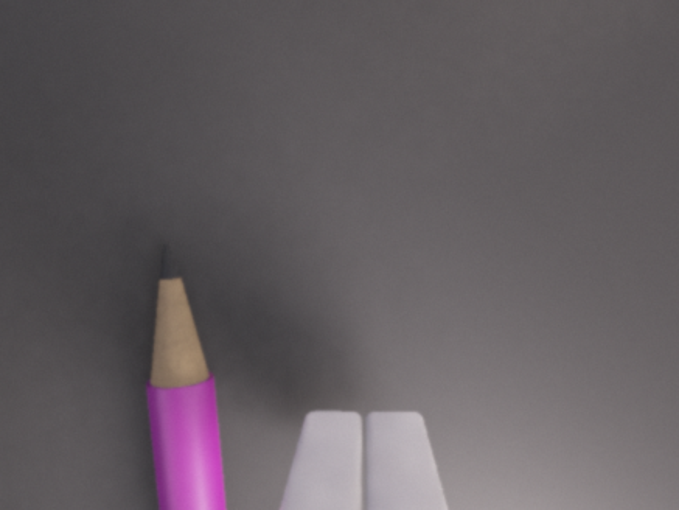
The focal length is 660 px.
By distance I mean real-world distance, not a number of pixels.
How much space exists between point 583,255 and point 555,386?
0.093 feet

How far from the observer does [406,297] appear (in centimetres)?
12.7

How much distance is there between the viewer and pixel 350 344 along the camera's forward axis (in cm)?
12.5

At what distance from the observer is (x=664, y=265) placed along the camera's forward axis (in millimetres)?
142

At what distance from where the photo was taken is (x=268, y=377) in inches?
4.76

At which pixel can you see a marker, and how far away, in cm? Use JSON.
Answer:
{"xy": [188, 478], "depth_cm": 10.8}

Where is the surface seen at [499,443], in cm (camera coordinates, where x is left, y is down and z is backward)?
(-3.4, 4.0, -13.5)

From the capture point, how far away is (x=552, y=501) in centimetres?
13.9

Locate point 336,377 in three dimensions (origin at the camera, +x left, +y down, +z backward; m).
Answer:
(0.000, 0.024, -0.124)

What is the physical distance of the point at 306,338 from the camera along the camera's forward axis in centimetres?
12.2

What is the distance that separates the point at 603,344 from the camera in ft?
0.457

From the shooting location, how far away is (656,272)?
141 millimetres
